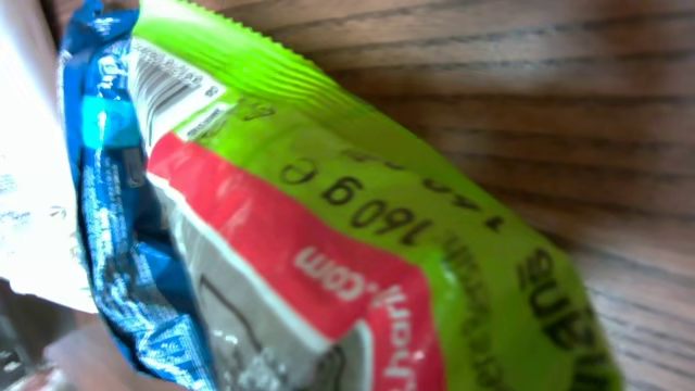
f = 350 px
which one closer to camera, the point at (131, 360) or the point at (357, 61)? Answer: point at (357, 61)
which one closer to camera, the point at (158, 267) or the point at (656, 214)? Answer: point at (656, 214)
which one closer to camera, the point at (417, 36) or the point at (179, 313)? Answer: point at (417, 36)
